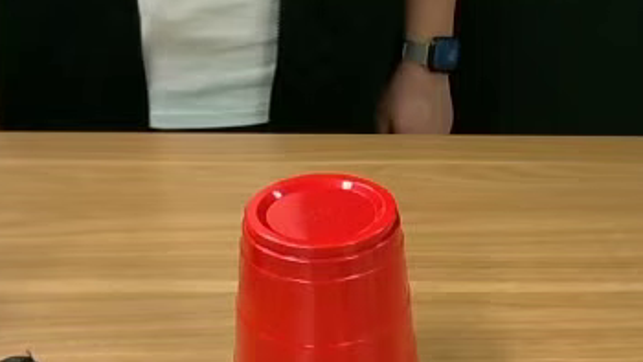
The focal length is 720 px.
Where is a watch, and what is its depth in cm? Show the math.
Pixel: (436, 52)
Edge pixels: (403, 55), (460, 55)
Size in the image = 460 − 403 = 57 px
Physical size ≈ 5.7 cm
Depth = focal length × physical size ÷ size in the image = 720 × 5.7 ÷ 57 = 72.0 cm
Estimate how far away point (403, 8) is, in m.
0.699
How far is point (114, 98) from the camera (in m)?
0.702
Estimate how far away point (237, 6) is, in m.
0.675
